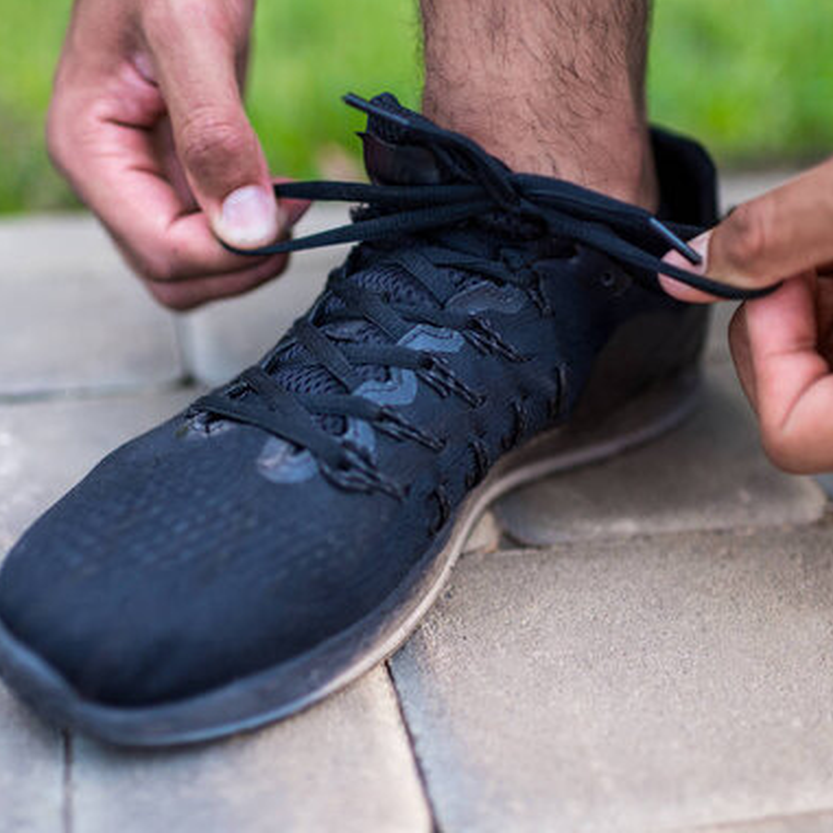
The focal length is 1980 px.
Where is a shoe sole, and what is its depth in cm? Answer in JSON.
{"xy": [346, 646], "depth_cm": 57.8}
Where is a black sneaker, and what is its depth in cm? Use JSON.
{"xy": [359, 444], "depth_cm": 59.6}
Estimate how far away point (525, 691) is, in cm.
58.1
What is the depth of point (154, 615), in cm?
55.0
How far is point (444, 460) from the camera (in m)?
0.615
